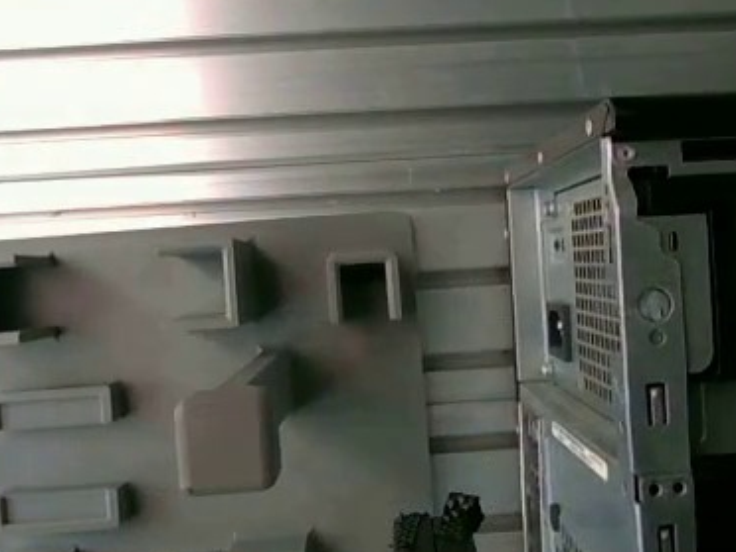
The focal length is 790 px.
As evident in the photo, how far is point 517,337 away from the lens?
0.369 m

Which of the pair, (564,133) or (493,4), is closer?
(564,133)

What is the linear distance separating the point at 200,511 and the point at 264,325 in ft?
0.303

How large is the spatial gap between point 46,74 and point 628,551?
0.330 meters

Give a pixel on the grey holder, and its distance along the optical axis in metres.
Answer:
[149,351], 0.374 metres

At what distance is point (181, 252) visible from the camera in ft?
1.119

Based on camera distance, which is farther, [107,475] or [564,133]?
[107,475]

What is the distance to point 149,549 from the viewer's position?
1.229 feet

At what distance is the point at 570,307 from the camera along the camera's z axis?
0.325 meters

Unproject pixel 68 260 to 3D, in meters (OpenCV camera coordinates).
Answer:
(-0.142, -0.008, 0.374)

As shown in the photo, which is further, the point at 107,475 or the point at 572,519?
the point at 107,475

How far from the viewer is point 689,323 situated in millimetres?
211

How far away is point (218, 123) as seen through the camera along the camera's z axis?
1.245 feet

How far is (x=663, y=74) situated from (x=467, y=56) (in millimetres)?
97

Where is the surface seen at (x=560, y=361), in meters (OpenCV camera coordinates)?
(0.084, 0.037, 0.343)

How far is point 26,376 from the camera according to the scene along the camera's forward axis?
37.3 centimetres

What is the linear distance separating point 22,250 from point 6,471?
0.104m

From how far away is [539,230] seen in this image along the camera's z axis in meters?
0.367
